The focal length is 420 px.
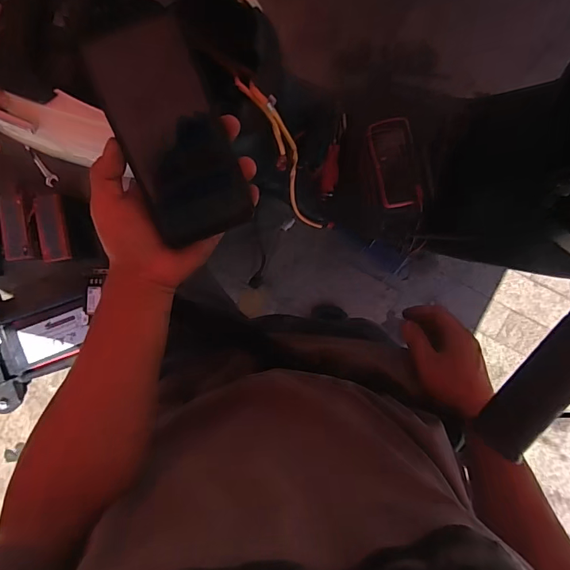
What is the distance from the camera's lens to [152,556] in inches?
8.54

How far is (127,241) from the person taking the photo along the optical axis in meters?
0.33

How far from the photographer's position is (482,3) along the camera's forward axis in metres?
1.12

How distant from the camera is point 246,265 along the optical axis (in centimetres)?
118.9

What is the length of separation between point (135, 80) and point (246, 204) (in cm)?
12.0

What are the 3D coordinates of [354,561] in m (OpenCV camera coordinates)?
(0.036, 0.143, 0.232)

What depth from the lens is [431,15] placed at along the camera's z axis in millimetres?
1135

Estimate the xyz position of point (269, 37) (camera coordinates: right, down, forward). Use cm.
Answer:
(-2.5, -40.8, 67.2)

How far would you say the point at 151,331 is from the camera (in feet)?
1.12

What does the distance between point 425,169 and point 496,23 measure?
0.56m

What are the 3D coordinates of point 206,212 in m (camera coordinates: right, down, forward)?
(-0.063, -0.058, 0.334)

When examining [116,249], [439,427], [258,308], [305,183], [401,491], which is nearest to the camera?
[401,491]

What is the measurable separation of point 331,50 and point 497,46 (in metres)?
0.45

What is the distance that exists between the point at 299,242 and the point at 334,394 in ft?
2.50

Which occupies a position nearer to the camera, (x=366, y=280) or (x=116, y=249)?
(x=116, y=249)

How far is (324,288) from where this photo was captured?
46.90 inches

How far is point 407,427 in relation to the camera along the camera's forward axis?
0.37m

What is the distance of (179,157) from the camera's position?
1.048ft

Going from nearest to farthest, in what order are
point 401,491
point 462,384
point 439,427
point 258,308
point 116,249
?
1. point 401,491
2. point 116,249
3. point 439,427
4. point 462,384
5. point 258,308

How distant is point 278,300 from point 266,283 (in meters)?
0.06

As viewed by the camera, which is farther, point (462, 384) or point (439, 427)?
point (462, 384)

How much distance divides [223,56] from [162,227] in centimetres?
59.0

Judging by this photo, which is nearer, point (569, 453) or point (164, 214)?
point (164, 214)
